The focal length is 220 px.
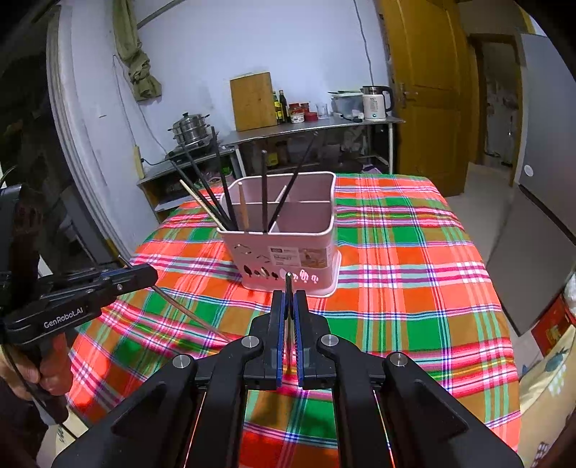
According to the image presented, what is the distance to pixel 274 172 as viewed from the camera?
1.675m

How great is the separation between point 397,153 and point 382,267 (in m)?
1.448

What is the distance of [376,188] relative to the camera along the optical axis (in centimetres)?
51.5

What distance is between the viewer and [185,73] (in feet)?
4.039

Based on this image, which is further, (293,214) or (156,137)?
(156,137)

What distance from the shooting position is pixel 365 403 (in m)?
0.048

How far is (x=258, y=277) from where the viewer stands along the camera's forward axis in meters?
0.321

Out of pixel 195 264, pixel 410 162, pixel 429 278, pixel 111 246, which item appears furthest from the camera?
pixel 410 162

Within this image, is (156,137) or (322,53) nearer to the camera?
(322,53)

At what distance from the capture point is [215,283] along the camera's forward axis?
0.353 metres

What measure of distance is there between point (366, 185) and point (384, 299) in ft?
1.175

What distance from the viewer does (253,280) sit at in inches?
12.94

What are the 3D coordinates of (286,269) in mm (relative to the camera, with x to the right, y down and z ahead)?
(0, 36, 289)

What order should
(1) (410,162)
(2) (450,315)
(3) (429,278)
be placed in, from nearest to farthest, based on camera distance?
(2) (450,315), (3) (429,278), (1) (410,162)

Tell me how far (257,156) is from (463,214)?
176.9 centimetres

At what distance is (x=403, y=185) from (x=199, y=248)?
51.9cm

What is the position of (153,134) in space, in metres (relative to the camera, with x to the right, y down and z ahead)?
(-1.090, -0.877, 1.425)

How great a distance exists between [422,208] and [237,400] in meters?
0.463

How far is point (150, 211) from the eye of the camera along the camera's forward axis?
1410mm

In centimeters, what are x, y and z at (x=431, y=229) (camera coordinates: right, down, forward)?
(26.6, -2.2, 34.5)

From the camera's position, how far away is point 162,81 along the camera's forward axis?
1.225m

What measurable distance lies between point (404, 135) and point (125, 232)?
203.4 centimetres

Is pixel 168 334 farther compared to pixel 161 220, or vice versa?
pixel 161 220
